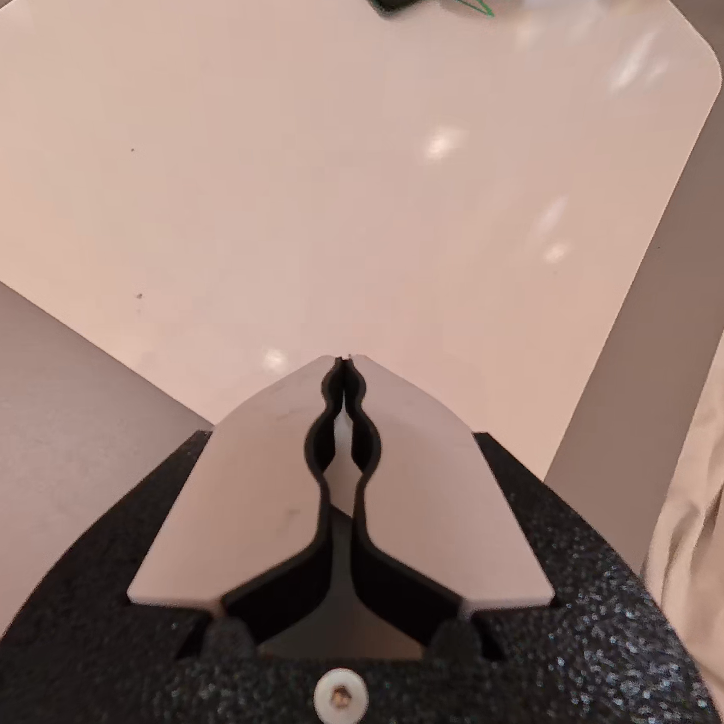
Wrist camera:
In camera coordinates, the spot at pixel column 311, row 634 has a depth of 5 in.
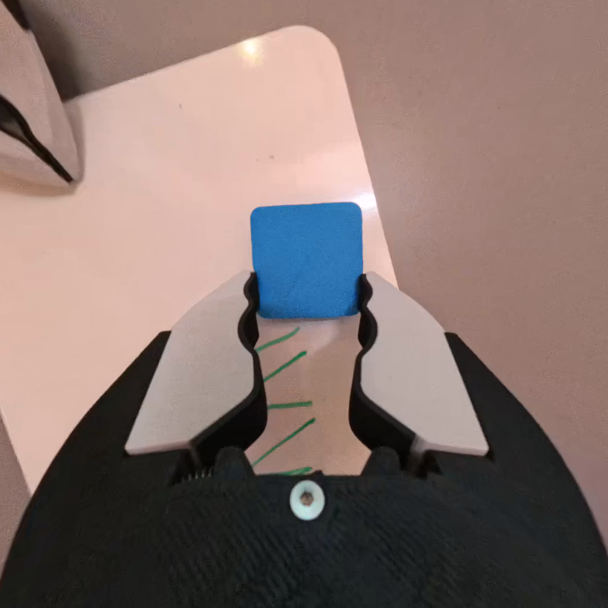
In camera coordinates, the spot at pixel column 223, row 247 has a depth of 6 in.
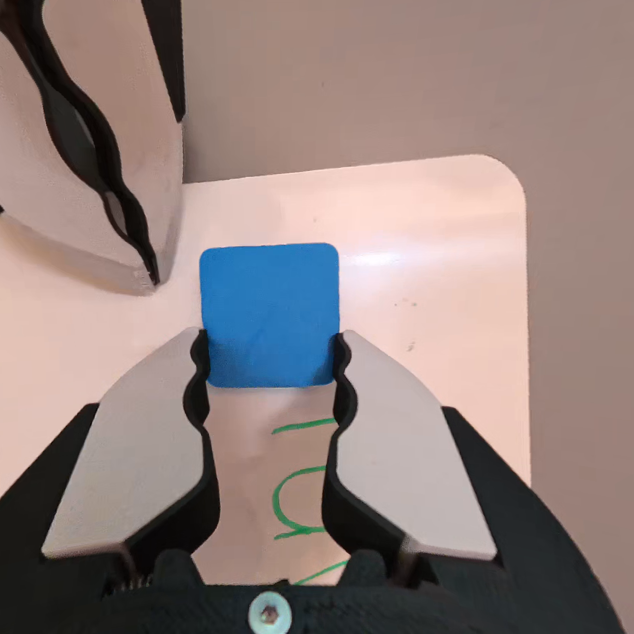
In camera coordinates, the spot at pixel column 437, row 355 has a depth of 6 in.
